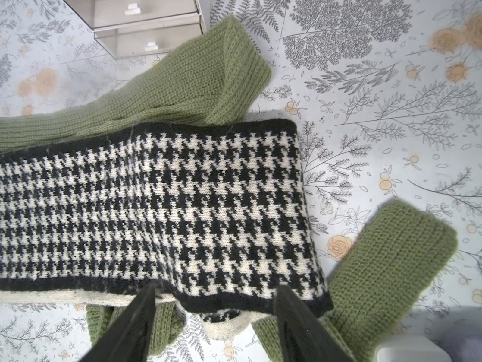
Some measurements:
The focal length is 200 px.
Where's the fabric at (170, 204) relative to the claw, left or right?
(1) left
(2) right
(1)
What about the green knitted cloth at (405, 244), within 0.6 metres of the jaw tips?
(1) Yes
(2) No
(1)
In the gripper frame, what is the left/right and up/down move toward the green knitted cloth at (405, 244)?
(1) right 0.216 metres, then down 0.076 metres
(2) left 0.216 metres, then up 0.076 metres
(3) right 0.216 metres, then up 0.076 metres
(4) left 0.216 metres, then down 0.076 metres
(1)
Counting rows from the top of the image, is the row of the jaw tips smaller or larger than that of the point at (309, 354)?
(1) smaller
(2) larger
(1)
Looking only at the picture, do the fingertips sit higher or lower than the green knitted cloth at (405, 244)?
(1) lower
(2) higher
(1)
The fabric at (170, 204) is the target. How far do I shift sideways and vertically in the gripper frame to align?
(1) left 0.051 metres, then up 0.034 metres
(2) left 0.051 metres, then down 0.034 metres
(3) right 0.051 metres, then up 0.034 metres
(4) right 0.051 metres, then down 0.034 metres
(2)
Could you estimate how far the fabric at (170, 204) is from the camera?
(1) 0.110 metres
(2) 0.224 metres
(2)
